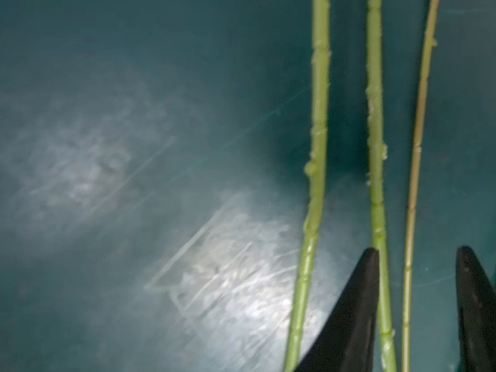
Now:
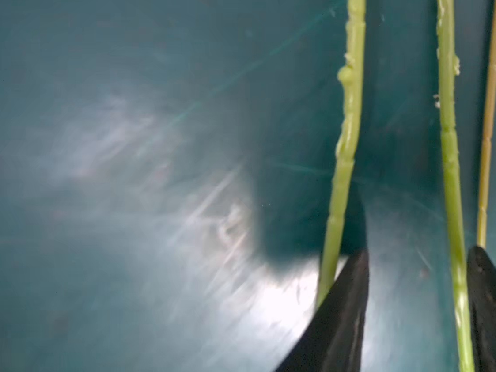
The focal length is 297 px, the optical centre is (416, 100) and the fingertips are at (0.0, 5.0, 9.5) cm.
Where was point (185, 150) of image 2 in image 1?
[143, 230]
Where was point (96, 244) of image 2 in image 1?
[58, 315]
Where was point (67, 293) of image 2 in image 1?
[28, 359]
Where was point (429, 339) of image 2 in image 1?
out of view
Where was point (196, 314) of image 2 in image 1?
[148, 368]
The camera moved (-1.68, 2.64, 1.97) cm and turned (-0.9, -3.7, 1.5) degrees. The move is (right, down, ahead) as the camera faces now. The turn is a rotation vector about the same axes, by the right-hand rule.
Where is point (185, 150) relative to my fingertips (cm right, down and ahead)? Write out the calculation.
Match in image 1: (143, 230)
Lens distortion: small, but non-square pixels can throw off triangulation
Depth ≈ 7.8 cm
Right of the camera = (x - centre x) * depth / focal length = (185 - 416) * 7.8 / 297 = -6.1 cm
Down from the camera = (y - centre y) * depth / focal length = (150 - 100) * 7.8 / 297 = 1.3 cm
From the fingertips = (right, down, depth) - fingertips = (-6.1, 1.3, 7.8) - (0.0, 5.0, 9.5) = (-6.1, -3.7, -1.7) cm
Would closing now pinch that exact spot? no
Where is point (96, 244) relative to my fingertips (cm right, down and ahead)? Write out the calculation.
Match in image 1: (58, 315)
Lens distortion: small, but non-square pixels can throw off triangulation
Depth ≈ 7.6 cm
Right of the camera ≈ -8.3 cm
Down from the camera ≈ 3.5 cm
From the fingertips = (right, down, depth) - fingertips = (-8.3, 3.5, 7.6) - (0.0, 5.0, 9.5) = (-8.3, -1.5, -1.9) cm
Would closing now pinch that exact spot? no
